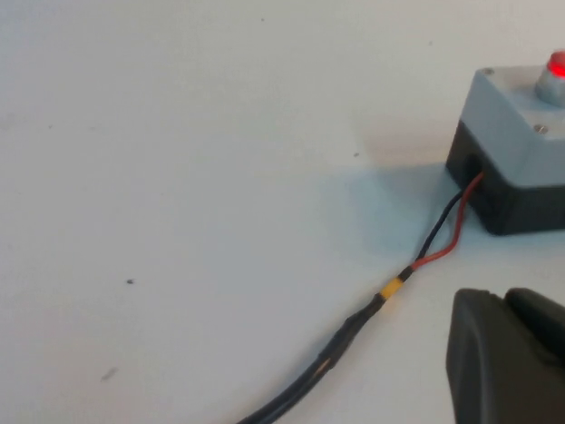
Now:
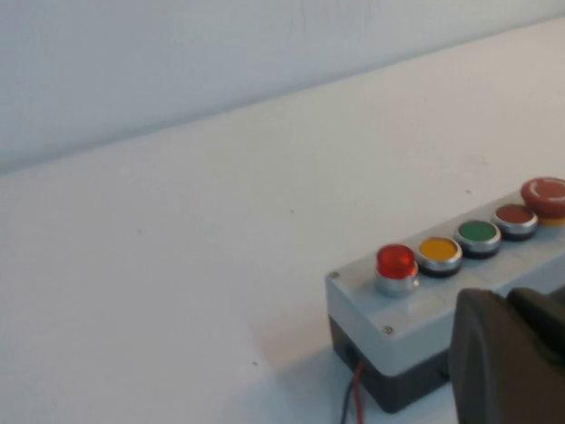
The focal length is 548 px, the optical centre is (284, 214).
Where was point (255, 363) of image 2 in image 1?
[356, 153]
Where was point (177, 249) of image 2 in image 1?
[297, 39]
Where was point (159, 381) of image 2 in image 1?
[254, 137]
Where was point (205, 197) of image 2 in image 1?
[337, 5]
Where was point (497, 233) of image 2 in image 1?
out of view
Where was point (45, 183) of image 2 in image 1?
out of view
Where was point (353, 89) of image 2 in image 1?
out of view
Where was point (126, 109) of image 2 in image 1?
out of view
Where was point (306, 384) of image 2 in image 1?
[406, 185]
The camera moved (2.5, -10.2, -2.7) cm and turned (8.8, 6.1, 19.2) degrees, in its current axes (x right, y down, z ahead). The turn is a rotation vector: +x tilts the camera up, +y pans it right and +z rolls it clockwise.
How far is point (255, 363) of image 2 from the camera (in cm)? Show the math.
Same point in image 1: (356, 153)
Lens distortion: small
Corrected for the turn = (356, 153) rotated by (-8.8, -6.1, -19.2) degrees = (288, 226)
Shift in y = 226 - 363 = -137 px
Pixels from centre = 226 - 214 = 12 px
Depth = (focal length · move down - pixels from centre · move ahead) / shift = (548 · (-10.2) - 12 · (-2.7)) / (-137) = (-5589.6 - (-32.4)) / (-137) = -5557.2 / (-137) = 40.6 cm
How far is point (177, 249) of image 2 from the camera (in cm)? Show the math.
Same point in image 1: (297, 39)
Lens distortion: small
Corrected for the turn = (297, 39) rotated by (-8.8, -6.1, -19.2) degrees = (197, 140)
Shift in y = 140 - 249 = -109 px
Pixels from centre = 140 - 214 = -74 px
Depth = (focal length · move down - pixels from centre · move ahead) / shift = (548 · (-10.2) - (-74) · (-2.7)) / (-109) = (-5589.6 - 199.8) / (-109) = -5789.4 / (-109) = 53.1 cm
